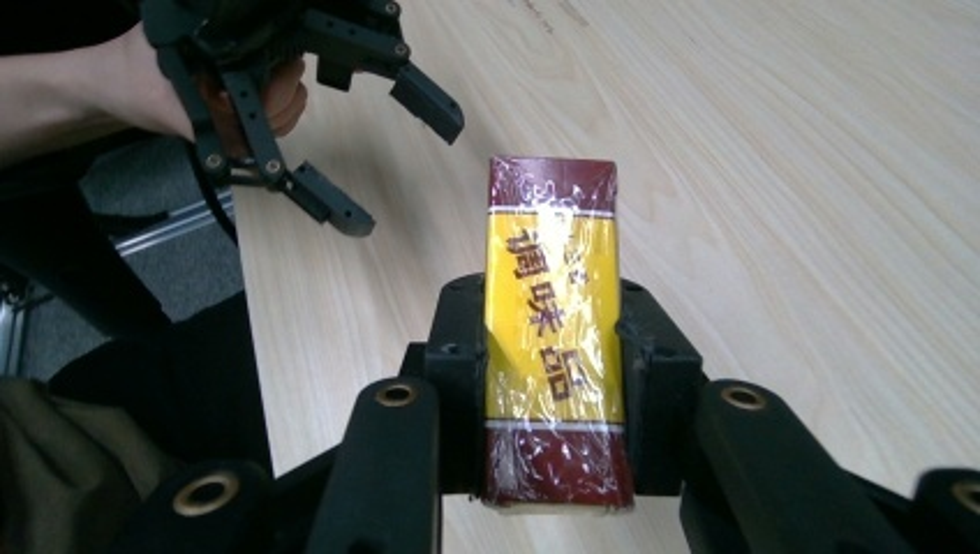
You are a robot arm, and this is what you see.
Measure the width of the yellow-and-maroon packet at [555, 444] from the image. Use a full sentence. From the image, the width of the yellow-and-maroon packet at [555, 444] is estimated at 22 mm.
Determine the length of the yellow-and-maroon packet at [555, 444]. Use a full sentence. Judging from the image, the yellow-and-maroon packet at [555, 444] is about 64 mm long.
